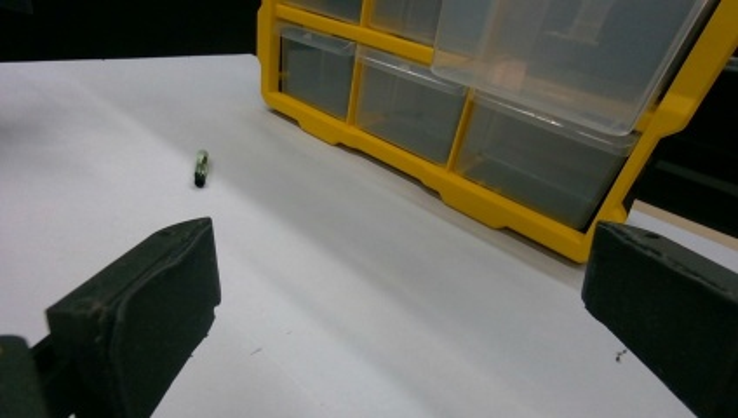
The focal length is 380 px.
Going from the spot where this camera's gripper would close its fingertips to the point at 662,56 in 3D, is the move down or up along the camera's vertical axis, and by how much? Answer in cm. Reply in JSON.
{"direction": "up", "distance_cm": 9.2}

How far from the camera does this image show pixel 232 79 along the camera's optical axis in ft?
1.808

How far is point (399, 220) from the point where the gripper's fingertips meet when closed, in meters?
0.199

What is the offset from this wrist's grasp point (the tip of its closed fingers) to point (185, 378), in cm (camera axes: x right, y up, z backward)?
(-9.2, -7.1, -5.8)

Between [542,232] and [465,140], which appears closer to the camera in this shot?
[542,232]

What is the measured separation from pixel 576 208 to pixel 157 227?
0.298 meters

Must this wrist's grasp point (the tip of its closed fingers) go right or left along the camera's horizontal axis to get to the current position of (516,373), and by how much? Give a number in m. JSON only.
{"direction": "right", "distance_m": 0.071}

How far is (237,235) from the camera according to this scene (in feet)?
0.856

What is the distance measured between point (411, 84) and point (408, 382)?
0.246 m

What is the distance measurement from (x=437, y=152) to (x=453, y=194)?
0.136 ft

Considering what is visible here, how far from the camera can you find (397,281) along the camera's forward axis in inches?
9.82

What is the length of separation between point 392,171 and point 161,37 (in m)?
0.450

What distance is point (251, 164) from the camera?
349 mm

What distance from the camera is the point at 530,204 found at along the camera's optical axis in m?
0.302

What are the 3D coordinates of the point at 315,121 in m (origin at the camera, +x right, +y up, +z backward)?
(-0.057, 0.095, -0.412)

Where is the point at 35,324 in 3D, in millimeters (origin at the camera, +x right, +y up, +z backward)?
(-160, -56, -181)

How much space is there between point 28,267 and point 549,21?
1.121ft

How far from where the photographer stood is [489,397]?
189 millimetres

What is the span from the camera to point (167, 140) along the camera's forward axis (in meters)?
0.360

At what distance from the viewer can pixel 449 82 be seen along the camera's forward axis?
30.5 centimetres

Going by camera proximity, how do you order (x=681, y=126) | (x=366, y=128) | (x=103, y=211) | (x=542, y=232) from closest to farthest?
(x=681, y=126) → (x=103, y=211) → (x=542, y=232) → (x=366, y=128)

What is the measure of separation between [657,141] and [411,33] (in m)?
0.199

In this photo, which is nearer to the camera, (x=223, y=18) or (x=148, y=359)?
(x=148, y=359)

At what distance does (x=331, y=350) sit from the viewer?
0.196 metres

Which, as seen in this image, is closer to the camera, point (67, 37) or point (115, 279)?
point (115, 279)

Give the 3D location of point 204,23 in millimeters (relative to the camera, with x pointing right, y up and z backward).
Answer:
(-266, 300, -609)

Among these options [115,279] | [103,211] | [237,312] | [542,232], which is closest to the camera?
[115,279]
